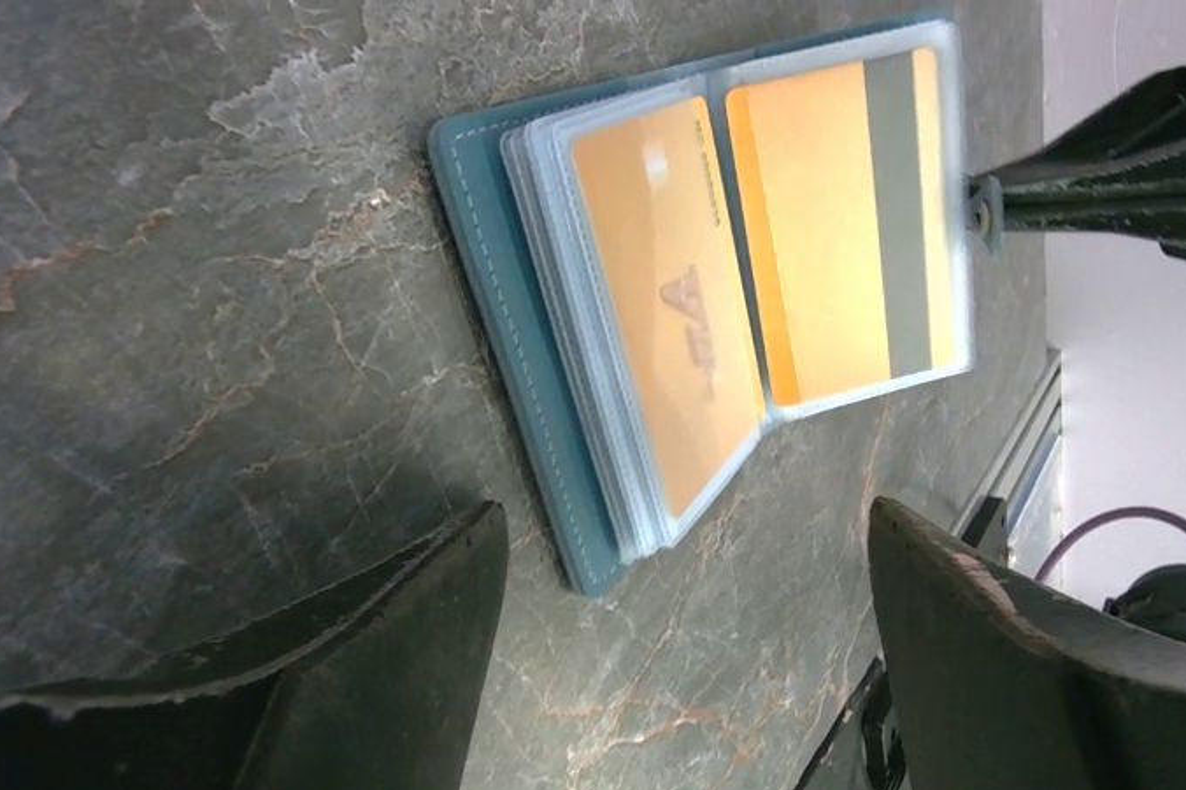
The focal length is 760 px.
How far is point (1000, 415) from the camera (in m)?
0.47
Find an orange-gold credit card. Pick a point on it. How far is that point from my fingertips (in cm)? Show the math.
Where the fingertips would meet: at (681, 519), depth ~ 14.9 cm
Orange-gold credit card: at (644, 158), depth ~ 15.8 cm
Ahead = object depth - fingertip depth = 15.8 - 14.9 = 0.9 cm
Right of the fingertips ~ -0.8 cm
Down from the fingertips ~ -7.4 cm
Straight-line distance = sqrt(ahead**2 + right**2 + down**2) = sqrt(0.9**2 + (-0.8)**2 + (-7.4)**2) = 7.5 cm
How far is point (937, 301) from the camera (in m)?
0.21
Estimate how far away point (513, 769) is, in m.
0.16
